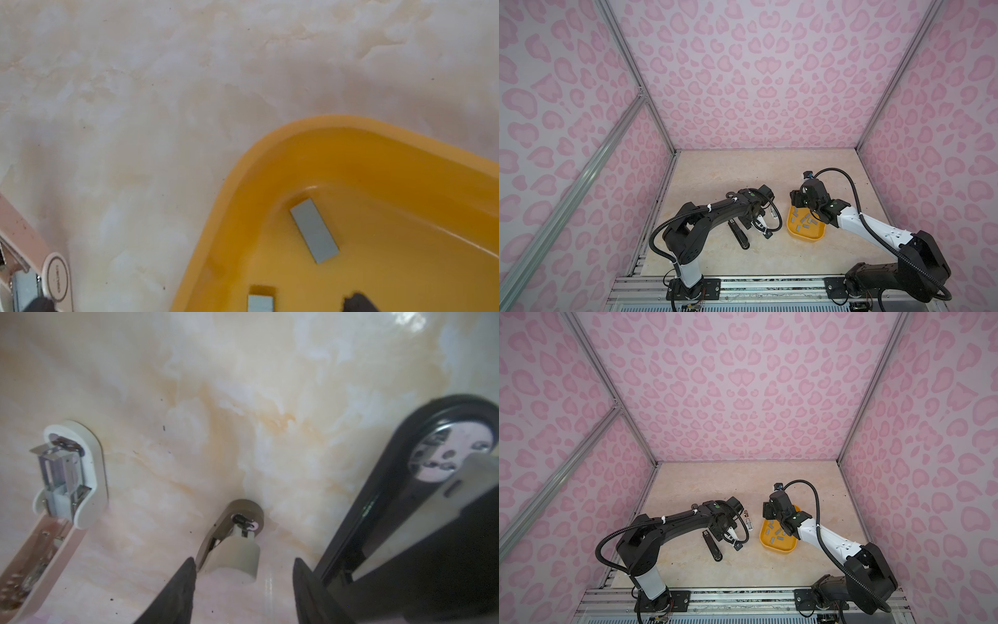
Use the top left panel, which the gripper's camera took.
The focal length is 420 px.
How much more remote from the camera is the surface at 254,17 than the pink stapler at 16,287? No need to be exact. My estimate is 0.04 m.
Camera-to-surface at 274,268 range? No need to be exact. Close to 0.22 m.
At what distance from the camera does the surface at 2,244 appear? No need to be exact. Looks like 0.19 m.
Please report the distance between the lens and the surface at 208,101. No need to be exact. Looks like 0.24 m.
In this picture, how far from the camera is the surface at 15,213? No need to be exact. Approximately 0.19 m.
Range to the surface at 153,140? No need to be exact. Maybe 0.24 m.
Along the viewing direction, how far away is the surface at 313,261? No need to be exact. Roughly 0.22 m.
